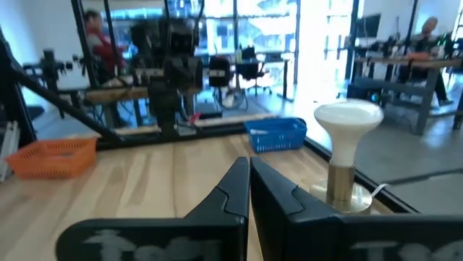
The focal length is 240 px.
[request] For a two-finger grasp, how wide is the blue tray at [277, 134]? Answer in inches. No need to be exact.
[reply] 6 inches
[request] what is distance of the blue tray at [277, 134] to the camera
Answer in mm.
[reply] It's 596 millimetres away.
